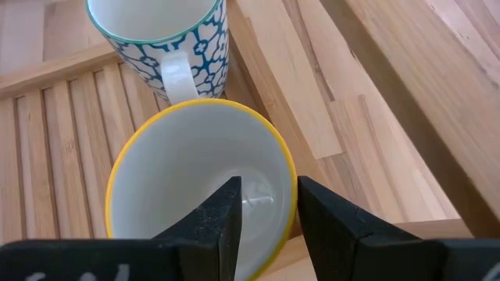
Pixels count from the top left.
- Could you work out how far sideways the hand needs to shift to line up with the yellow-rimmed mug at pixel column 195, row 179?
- 3.9 cm to the left, approximately.
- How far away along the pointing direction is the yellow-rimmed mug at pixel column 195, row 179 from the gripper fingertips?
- 2.6 cm or so.
